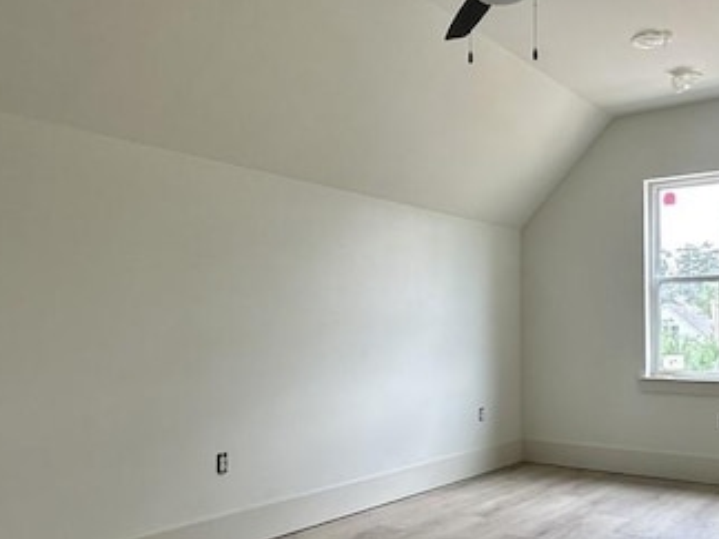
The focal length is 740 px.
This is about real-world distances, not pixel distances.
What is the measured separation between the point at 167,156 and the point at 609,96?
3.21 metres

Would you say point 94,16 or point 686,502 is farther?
point 686,502

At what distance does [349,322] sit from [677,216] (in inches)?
109

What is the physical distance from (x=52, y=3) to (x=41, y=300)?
1.23 meters

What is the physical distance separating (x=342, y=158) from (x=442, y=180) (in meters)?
0.99

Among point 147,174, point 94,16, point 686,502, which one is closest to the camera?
point 94,16

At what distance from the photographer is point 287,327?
14.4 feet

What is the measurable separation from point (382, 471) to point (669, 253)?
9.15 feet

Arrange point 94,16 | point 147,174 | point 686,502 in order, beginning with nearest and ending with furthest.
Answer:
1. point 94,16
2. point 147,174
3. point 686,502

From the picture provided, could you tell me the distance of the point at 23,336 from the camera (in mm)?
3302

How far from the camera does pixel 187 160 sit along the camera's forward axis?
396cm

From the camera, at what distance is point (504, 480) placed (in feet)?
18.1

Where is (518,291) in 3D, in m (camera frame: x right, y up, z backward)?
(1.39, -0.20, -6.33)

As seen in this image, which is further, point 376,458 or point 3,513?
point 376,458

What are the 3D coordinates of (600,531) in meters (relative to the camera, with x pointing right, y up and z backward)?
(1.39, -1.51, -4.07)

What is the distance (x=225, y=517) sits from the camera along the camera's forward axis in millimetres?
3965

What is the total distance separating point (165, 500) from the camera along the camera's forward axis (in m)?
3.74

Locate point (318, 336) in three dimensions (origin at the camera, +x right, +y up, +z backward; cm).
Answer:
(-24, -41, -458)

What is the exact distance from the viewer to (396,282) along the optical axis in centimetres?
516

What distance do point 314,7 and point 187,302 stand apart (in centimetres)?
159

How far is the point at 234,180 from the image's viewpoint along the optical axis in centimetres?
417

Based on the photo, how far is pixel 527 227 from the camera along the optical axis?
20.8ft

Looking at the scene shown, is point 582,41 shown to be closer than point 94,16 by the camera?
No
